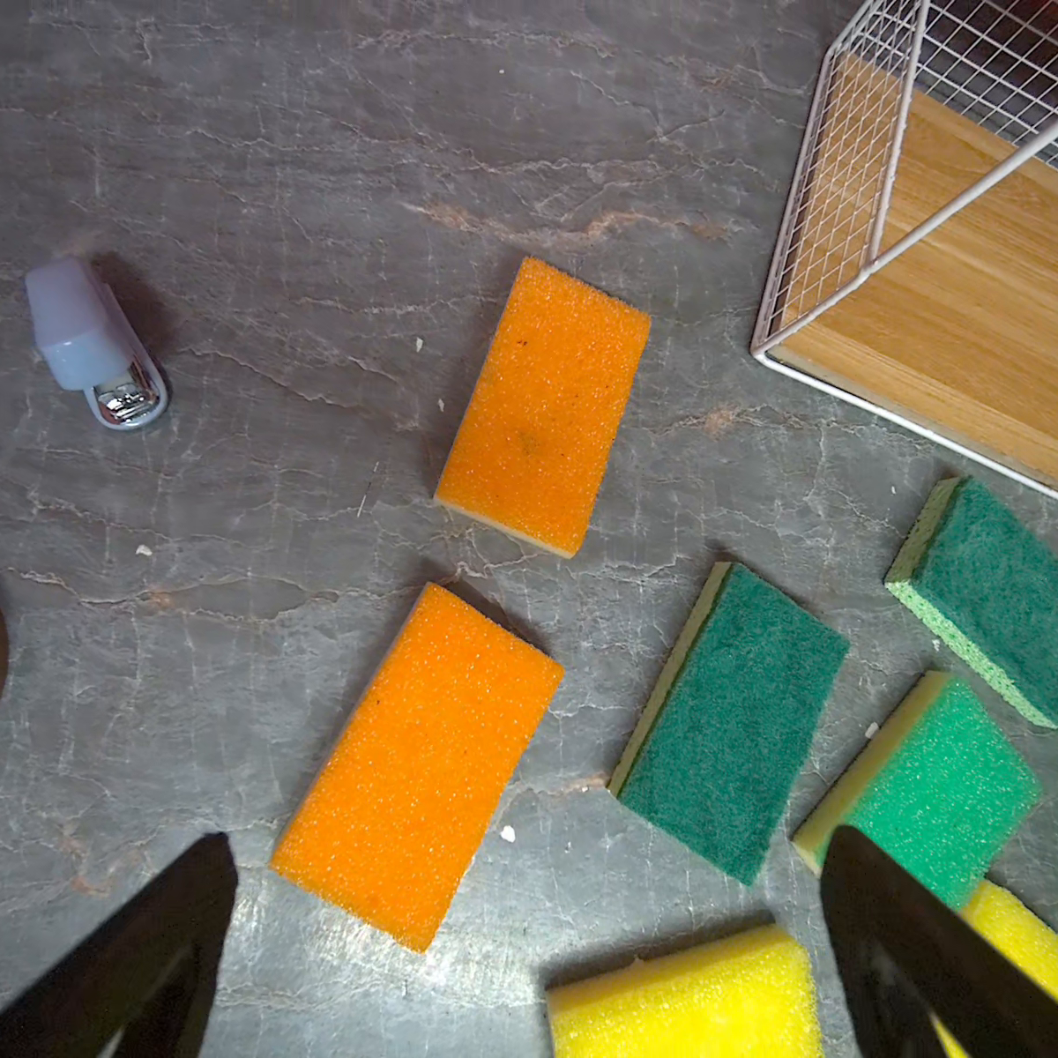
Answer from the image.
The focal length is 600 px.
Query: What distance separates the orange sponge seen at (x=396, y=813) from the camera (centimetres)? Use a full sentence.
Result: The depth of the orange sponge seen at (x=396, y=813) is 23.2 centimetres.
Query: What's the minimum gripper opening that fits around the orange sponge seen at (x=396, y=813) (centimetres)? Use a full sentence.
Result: To grasp the orange sponge seen at (x=396, y=813), the gripper must open about 6.7 centimetres.
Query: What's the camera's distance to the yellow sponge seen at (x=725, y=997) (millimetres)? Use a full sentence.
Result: The camera is separated from the yellow sponge seen at (x=725, y=997) by 250 millimetres.
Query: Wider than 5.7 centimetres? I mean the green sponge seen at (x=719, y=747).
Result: yes
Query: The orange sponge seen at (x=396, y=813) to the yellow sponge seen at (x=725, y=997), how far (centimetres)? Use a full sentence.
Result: The yellow sponge seen at (x=725, y=997) lies at a distance from the orange sponge seen at (x=396, y=813) of about 15.8 centimetres.
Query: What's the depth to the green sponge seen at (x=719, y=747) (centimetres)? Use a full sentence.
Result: In camera coordinates, the green sponge seen at (x=719, y=747) has a depth of 26.5 centimetres.
